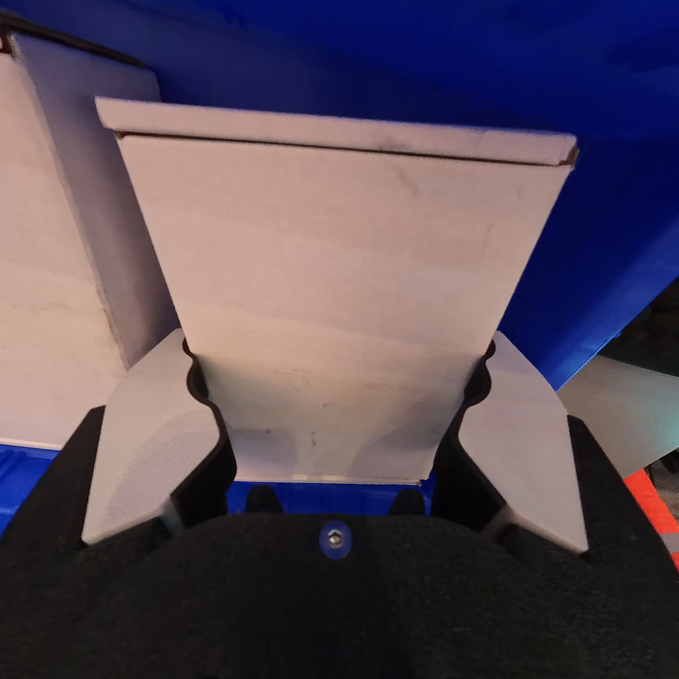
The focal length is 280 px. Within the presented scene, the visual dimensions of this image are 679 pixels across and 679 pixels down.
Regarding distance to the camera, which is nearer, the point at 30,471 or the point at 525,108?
the point at 525,108

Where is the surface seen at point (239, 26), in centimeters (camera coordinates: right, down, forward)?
(-3.1, -9.8, 8.9)

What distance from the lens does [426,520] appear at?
0.174 ft

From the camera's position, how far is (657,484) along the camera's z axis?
150.2cm

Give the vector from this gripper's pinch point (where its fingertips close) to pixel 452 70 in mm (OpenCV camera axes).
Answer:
(34, -70, -61)

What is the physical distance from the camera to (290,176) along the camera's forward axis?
0.223 feet

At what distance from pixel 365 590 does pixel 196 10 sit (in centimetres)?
15.3

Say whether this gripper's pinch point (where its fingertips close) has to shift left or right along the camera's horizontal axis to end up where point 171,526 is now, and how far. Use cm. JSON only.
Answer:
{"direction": "left", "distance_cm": 3.3}

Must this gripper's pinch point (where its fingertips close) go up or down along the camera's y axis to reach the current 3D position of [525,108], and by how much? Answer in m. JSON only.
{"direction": "up", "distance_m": 0.068}

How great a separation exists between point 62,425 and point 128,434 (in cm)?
9.2

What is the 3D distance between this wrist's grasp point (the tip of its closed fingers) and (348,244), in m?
0.069

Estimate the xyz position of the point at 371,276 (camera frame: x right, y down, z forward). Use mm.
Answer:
(9, -19, 84)

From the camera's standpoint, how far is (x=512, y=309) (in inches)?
5.09

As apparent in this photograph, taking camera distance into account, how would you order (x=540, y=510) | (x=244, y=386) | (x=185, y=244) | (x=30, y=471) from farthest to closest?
(x=30, y=471)
(x=244, y=386)
(x=185, y=244)
(x=540, y=510)

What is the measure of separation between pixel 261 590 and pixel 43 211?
99mm

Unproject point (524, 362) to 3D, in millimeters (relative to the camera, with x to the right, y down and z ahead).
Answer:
(65, 8, 100)

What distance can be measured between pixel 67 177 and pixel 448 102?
117mm

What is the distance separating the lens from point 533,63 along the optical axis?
0.224 feet

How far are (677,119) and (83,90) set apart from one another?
150mm

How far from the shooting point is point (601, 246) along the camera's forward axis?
0.098 metres

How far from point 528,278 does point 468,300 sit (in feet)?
0.184

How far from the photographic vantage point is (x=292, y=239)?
0.077 meters

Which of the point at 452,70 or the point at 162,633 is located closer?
the point at 162,633

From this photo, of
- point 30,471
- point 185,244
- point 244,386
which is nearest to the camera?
point 185,244

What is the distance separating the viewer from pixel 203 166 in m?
0.067

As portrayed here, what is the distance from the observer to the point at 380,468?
148mm
